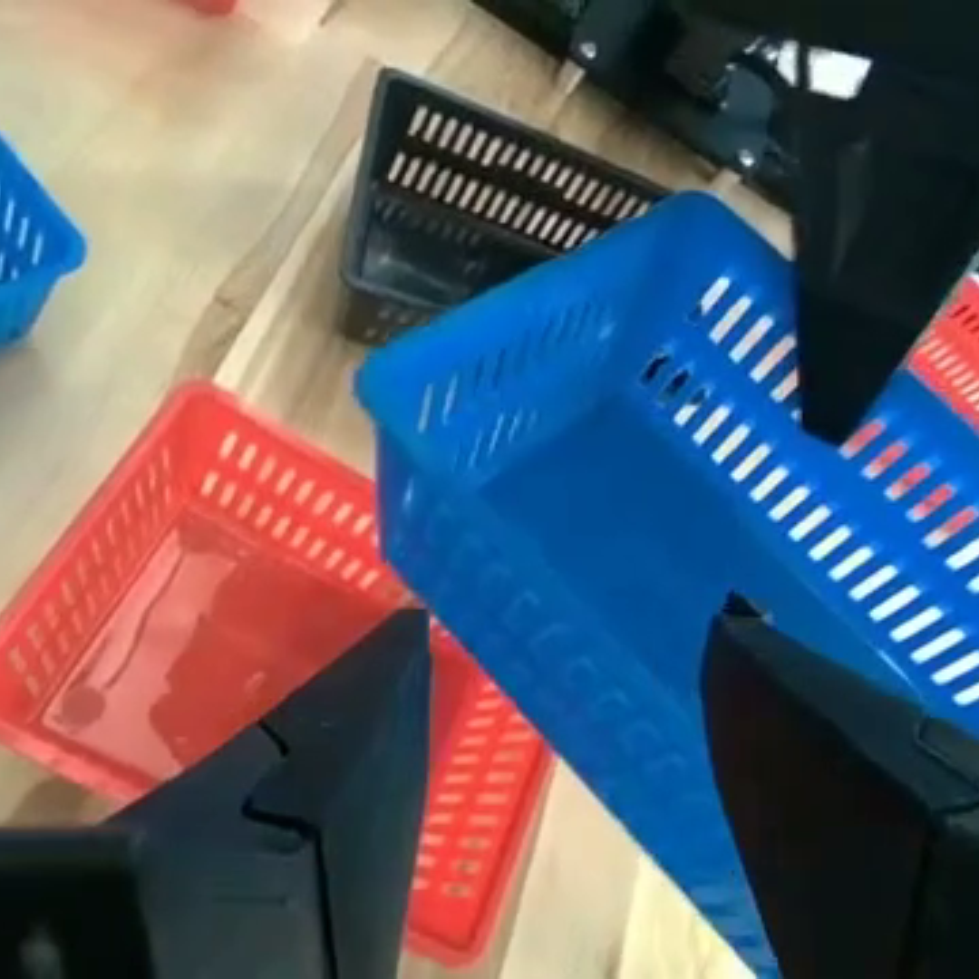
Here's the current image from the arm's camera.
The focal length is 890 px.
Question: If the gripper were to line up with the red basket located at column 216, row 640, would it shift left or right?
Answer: Left

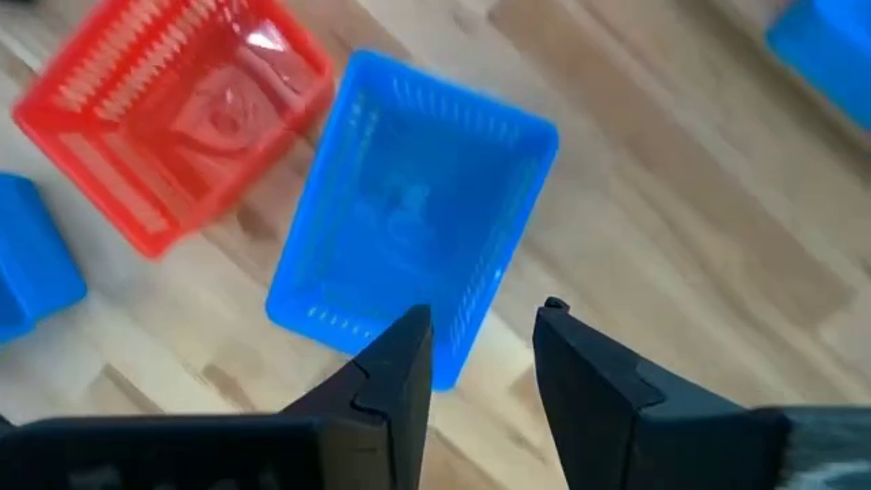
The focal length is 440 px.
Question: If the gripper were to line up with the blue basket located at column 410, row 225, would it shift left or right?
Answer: Left

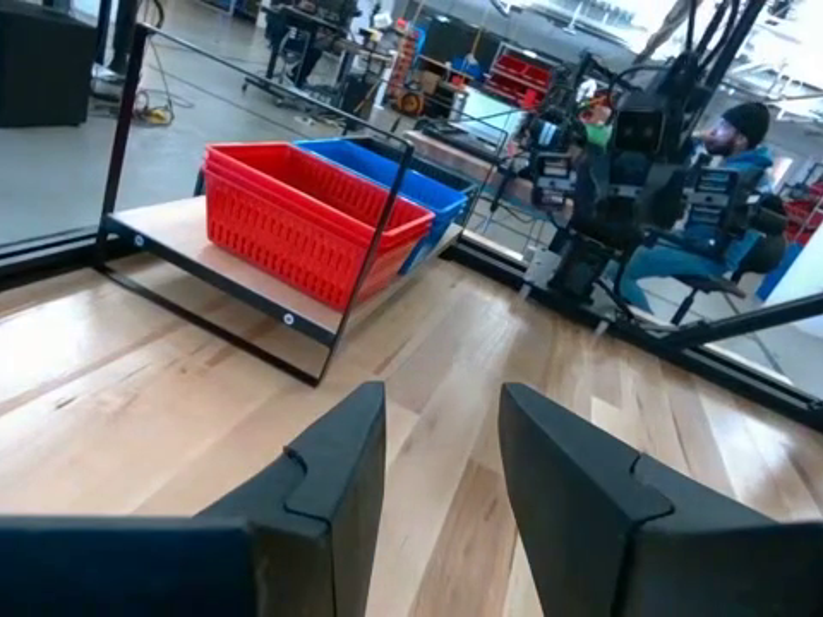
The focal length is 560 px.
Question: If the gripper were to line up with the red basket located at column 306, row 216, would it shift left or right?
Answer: Left

